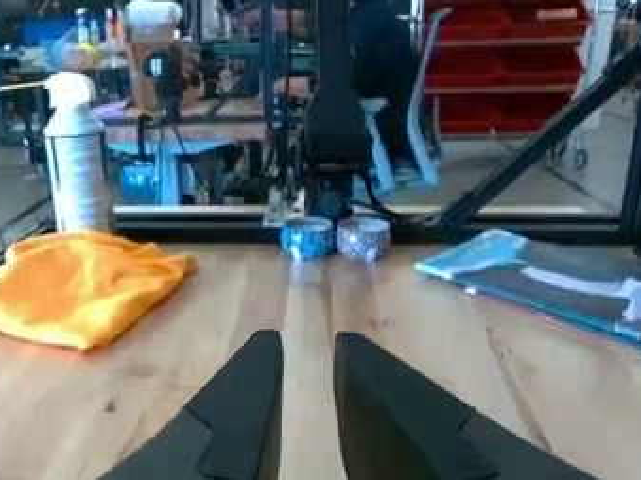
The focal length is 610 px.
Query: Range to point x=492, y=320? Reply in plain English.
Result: It's roughly 0.600 metres from the lens.
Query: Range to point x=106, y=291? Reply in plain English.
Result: It's roughly 0.560 metres from the lens.
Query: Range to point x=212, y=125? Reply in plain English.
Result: It's roughly 2.139 metres from the lens.
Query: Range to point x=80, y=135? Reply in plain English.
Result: It's roughly 0.638 metres from the lens.
